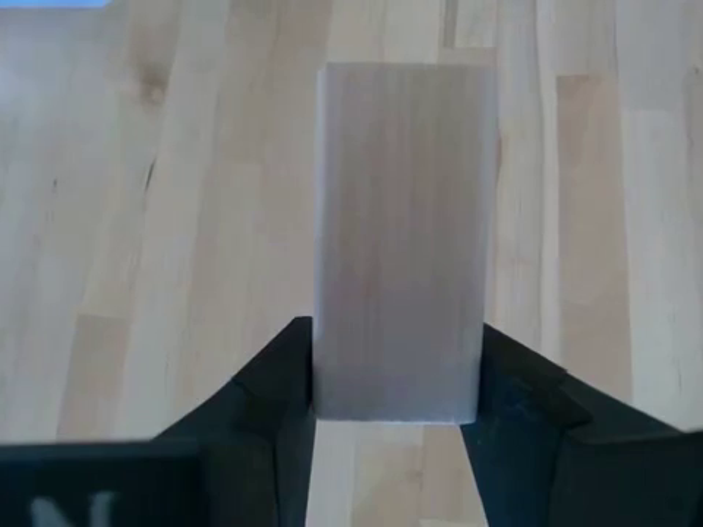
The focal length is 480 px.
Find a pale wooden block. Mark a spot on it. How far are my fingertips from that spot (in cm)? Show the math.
Where the fingertips would meet: pixel (382, 346), depth ≈ 10.9 cm
Pale wooden block: pixel (406, 116), depth ≈ 8.4 cm
Forward = object depth − fingertip depth = 8.4 − 10.9 = -2.5 cm
Right of the fingertips ≈ 0.2 cm
Down from the fingertips ≈ -4.5 cm
Distance = √(forward² + right² + down²) = √((-2.5)² + 0.2² + (-4.5)²) = 5.2 cm
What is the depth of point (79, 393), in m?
0.379
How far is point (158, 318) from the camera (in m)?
0.384
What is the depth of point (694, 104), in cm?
36.8
